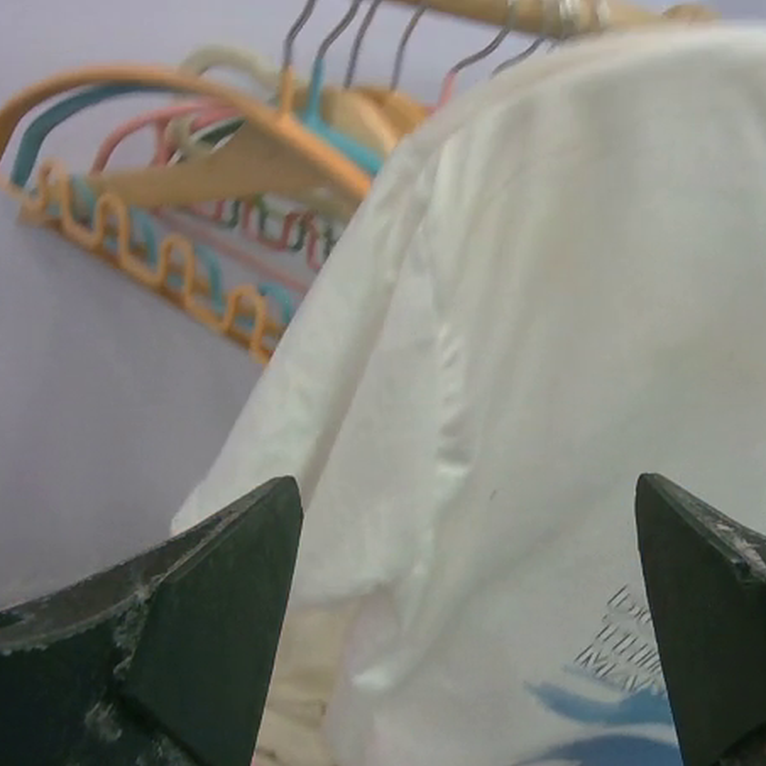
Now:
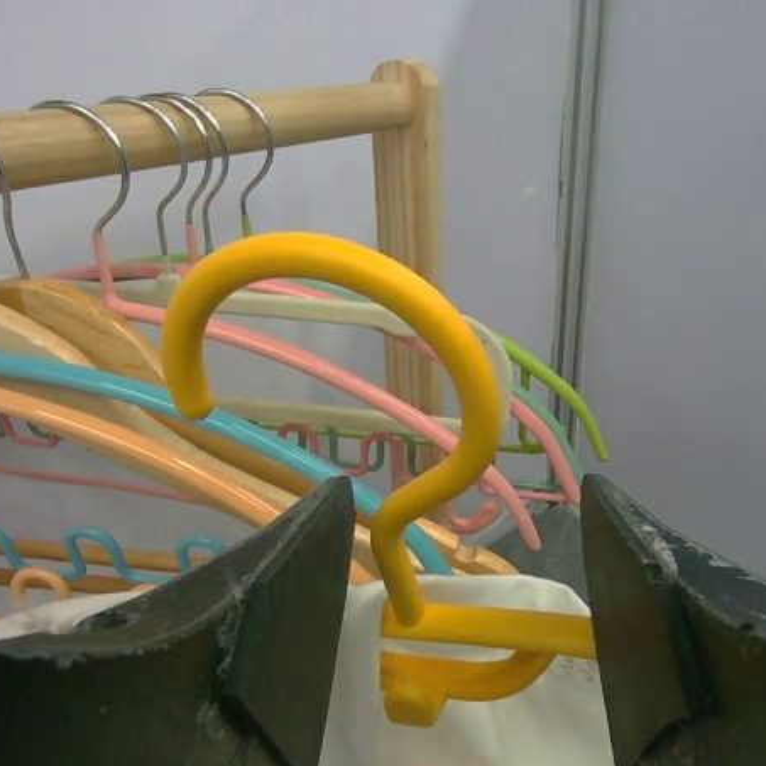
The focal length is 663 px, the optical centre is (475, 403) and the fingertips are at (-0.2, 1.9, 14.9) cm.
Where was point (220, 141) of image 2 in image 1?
[570, 25]
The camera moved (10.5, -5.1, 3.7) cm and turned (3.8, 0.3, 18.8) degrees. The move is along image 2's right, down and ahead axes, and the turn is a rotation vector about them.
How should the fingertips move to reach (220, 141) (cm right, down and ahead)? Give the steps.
In image 1: (570, 25)
Lens distortion: small
Corrected for the turn = (570, 25) rotated by (-3.8, -0.3, -18.8) degrees = (448, 71)
Shift in x = 448 - 220 = 228 px
Pixels from centre = 448 - 475 = -27 px
Depth = (focal length * move right - pixels from centre * move ahead) / shift = (663 * 10.5 - (-27) * 3.7) / 228 = (6961.5 - (-99.9)) / 228 = 7061.4 / 228 = 31.0 cm
Right of the camera ~ -12.1 cm
Down from the camera ~ -12.4 cm
From the fingertips = (right, down, depth) - fingertips = (-12.1, -12.4, 31.0) - (-0.2, 1.9, 14.9) = (-11.9, -14.3, 16.1) cm
If I closed now, would that point be between the fingertips? no
